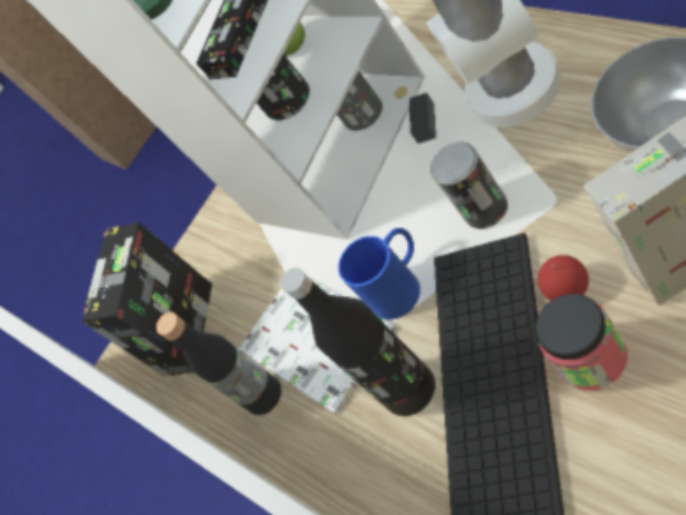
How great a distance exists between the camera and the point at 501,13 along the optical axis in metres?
1.289

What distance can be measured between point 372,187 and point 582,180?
0.323 metres

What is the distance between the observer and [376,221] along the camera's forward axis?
145.6cm

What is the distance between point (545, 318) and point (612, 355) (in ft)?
0.274

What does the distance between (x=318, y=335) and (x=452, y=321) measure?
0.233 metres

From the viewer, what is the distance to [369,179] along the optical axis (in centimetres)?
149.6

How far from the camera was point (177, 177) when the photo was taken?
269.0cm

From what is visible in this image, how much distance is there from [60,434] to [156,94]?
1.380m

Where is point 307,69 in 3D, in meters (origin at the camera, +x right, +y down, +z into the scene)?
(-0.053, -0.280, 1.464)

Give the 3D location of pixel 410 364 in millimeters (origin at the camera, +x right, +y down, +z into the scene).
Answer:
(81, 130, 1213)

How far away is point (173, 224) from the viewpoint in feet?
8.523

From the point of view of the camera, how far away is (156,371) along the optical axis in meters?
1.488

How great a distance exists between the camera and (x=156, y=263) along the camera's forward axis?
4.695 ft

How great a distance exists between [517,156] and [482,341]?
0.962 ft

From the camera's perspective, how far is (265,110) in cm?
141.4

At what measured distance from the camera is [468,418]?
1.208 metres

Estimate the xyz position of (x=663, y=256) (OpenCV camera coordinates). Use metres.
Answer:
(0.358, -0.001, 1.115)
